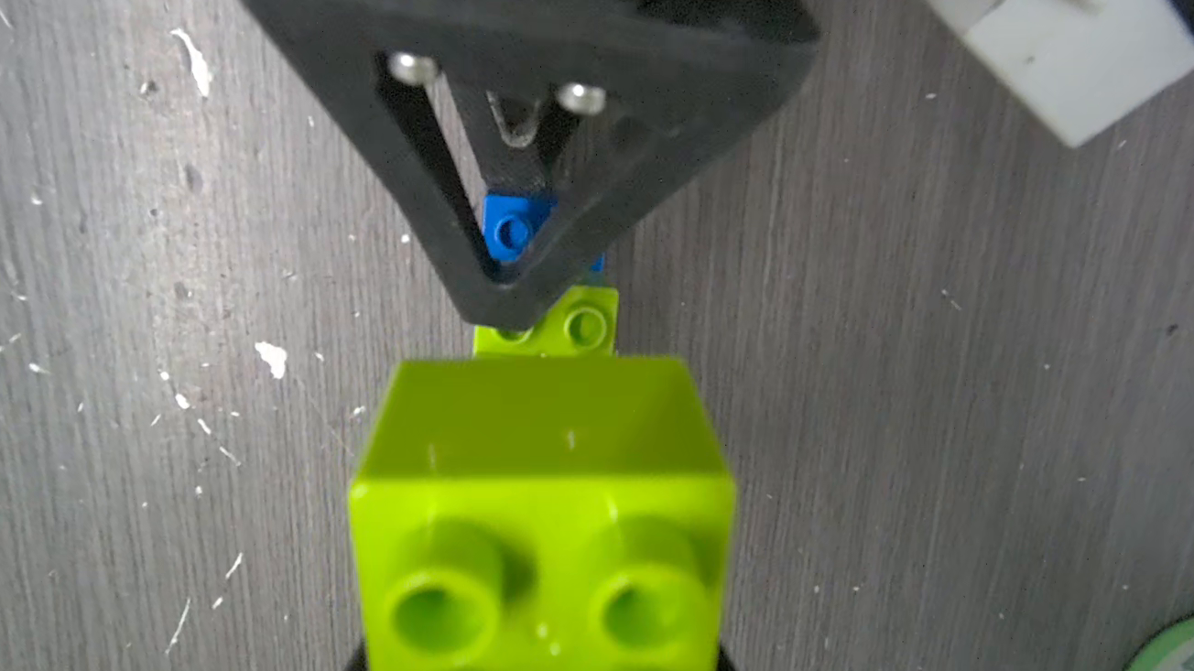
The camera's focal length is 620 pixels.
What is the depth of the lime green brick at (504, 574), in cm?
5.9
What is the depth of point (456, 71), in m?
0.07
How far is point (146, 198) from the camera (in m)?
0.16
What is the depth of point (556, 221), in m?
0.10
